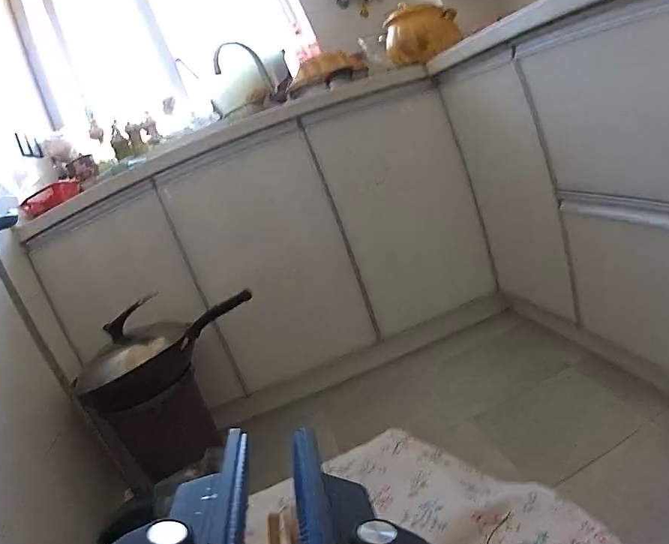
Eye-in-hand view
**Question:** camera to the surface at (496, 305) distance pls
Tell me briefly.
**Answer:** Close to 1387 mm.

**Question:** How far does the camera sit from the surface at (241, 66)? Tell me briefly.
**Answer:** Maybe 1432 mm.

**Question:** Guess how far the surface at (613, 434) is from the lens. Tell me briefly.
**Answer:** About 747 mm.

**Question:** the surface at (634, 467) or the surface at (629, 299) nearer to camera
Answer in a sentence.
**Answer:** That would be the surface at (634, 467).

